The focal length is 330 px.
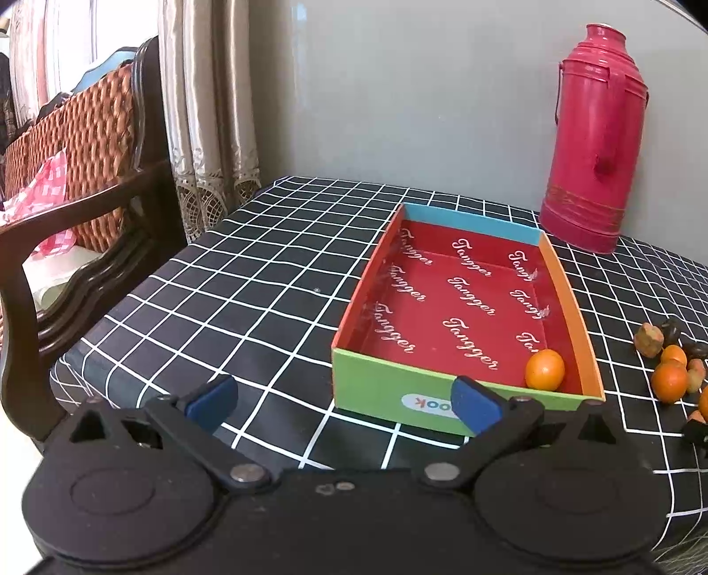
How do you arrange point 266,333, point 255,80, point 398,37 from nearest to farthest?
point 266,333 → point 398,37 → point 255,80

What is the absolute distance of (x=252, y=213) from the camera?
1.573ft

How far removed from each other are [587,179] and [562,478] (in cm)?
46.7

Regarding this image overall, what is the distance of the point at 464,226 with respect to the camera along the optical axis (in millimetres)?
342

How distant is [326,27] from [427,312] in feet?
1.84

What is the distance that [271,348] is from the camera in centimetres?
25.3

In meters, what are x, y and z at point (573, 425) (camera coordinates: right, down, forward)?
(0.060, 0.033, 0.068)

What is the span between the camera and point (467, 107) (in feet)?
1.55

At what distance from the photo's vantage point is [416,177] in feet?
1.90

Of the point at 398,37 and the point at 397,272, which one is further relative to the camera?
the point at 398,37

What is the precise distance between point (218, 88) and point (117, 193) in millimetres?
276

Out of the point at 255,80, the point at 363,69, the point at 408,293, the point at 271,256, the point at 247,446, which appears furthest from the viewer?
the point at 255,80

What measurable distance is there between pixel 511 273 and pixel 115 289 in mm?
706

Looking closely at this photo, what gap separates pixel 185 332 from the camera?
0.873ft

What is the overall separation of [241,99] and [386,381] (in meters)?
0.59

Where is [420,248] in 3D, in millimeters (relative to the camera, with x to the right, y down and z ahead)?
(84, -59, 371)

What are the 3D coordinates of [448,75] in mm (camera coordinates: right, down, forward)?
(172, -386, 452)

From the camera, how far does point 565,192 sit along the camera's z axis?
1.281 feet

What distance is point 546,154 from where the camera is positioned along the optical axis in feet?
1.52

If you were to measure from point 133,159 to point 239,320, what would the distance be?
1.939 feet

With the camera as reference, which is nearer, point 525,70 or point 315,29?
point 525,70

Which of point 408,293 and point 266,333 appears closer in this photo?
point 266,333

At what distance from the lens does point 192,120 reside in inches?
19.32
